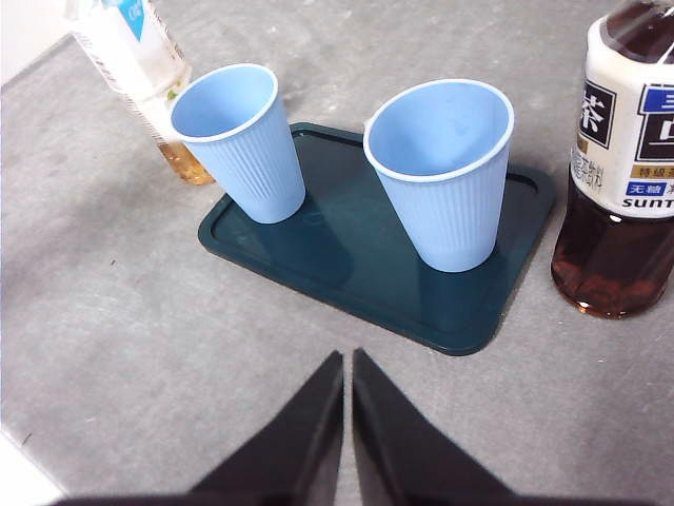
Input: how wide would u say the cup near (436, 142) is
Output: 3.1 in
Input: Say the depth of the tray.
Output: 14.5 in
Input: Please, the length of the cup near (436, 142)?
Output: 4.5 in
